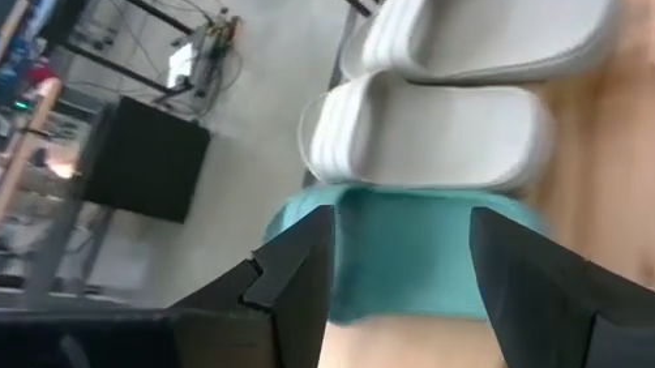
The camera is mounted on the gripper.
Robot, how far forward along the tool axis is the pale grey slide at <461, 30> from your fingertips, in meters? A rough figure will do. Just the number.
0.27
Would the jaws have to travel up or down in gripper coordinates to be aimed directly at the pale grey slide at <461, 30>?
up
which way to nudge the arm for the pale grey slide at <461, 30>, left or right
right
